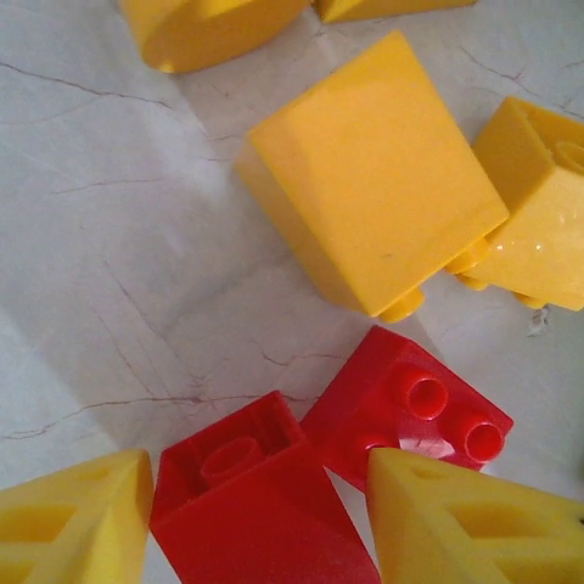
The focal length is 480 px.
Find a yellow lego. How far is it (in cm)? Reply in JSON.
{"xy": [363, 170], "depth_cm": 8.0}
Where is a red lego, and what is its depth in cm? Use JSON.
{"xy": [250, 511], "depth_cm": 8.0}
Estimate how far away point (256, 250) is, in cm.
11.1
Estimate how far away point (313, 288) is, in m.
0.113
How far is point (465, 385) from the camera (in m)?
0.103
